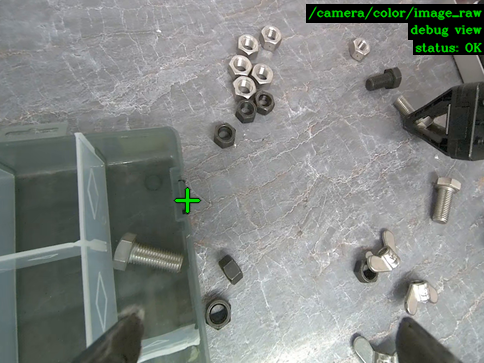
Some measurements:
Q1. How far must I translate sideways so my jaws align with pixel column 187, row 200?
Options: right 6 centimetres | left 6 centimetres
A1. left 6 centimetres

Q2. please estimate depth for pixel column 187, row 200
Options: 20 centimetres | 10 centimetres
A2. 20 centimetres

